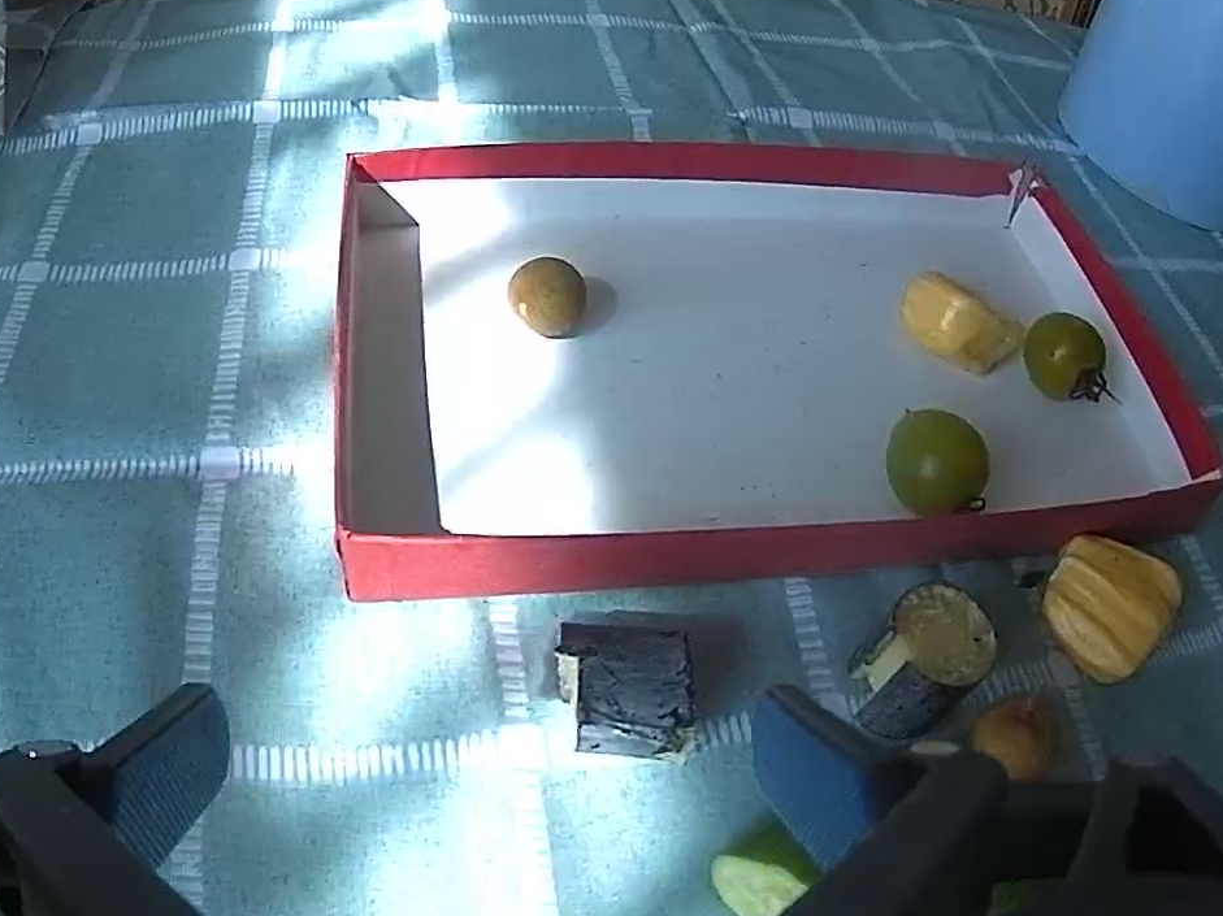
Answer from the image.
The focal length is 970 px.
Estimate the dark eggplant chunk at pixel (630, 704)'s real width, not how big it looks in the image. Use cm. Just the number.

3.4

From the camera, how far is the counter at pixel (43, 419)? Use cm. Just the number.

31.6

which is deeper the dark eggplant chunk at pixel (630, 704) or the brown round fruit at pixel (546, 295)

brown round fruit

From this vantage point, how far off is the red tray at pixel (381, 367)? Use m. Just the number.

0.334

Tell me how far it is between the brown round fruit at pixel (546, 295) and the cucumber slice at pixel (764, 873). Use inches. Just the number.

8.0

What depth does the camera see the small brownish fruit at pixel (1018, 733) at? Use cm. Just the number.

23.3

